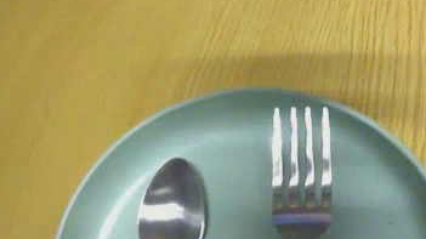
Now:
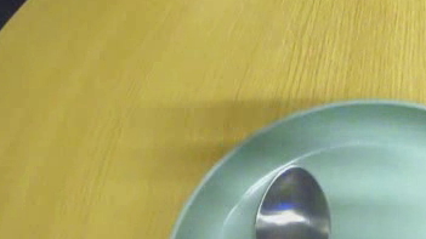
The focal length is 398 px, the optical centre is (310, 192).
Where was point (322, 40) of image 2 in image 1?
[238, 21]
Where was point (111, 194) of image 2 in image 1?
[34, 183]
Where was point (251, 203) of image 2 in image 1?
[138, 193]
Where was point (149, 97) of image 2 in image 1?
[74, 86]
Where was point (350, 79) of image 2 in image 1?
[256, 62]
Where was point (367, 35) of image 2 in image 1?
[285, 14]
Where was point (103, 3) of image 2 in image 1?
out of view
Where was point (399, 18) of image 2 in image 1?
out of view
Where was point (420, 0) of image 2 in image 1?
out of view
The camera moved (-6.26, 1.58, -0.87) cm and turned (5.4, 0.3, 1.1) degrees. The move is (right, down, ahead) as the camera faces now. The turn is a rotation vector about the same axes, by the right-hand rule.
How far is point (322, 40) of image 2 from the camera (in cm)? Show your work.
Same point in image 1: (238, 21)
Lens distortion: too large to triangulate
Estimated depth ~ 27.1 cm
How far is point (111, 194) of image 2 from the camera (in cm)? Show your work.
Same point in image 1: (34, 183)
Lens distortion: too large to triangulate
Estimated depth ~ 23.2 cm
